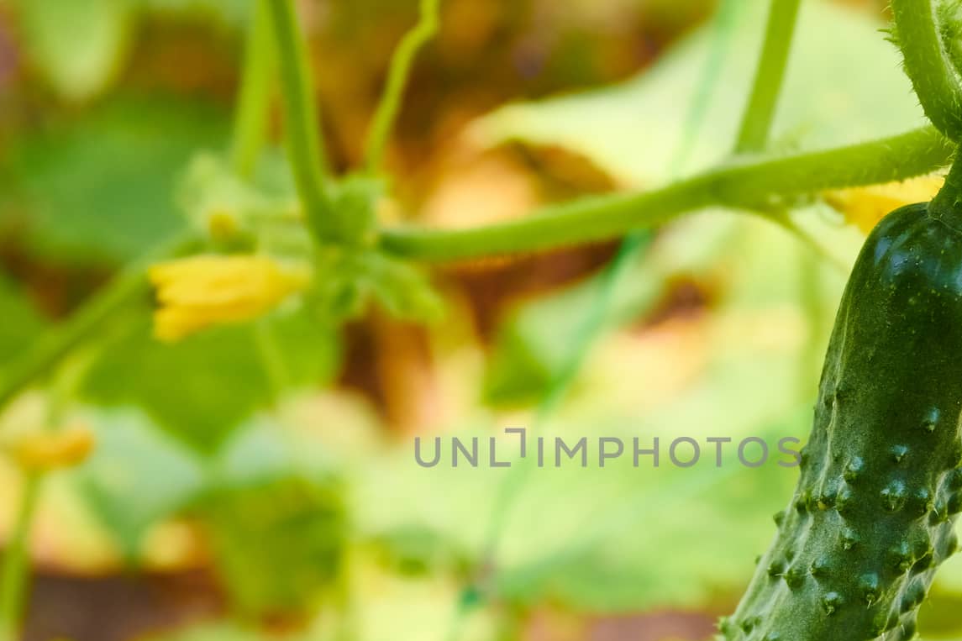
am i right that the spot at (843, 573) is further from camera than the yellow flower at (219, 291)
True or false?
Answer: False.
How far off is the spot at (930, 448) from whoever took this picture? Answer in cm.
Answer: Approx. 33.5 cm.
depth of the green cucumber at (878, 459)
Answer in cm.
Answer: Approx. 33.5 cm.
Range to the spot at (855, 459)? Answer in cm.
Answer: Approx. 33.8 cm.
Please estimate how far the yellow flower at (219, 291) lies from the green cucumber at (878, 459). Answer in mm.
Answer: Approx. 151 mm.
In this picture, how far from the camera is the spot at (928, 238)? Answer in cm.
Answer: Approx. 32.7 cm.
